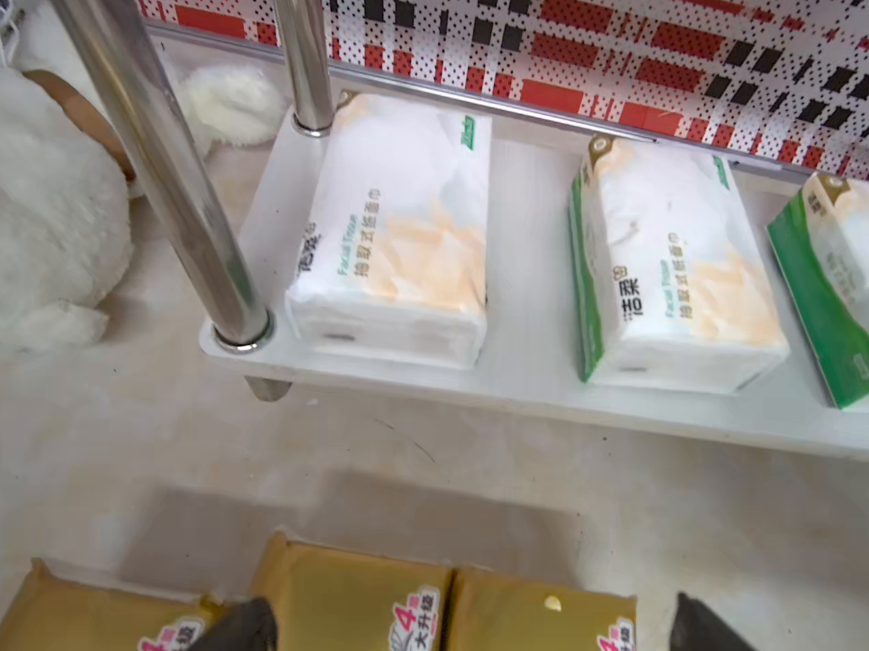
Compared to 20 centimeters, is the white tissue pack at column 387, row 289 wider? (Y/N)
N.
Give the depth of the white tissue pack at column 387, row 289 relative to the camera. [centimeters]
The depth is 20 centimeters.
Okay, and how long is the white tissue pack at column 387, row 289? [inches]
It measures roughly 5 inches.
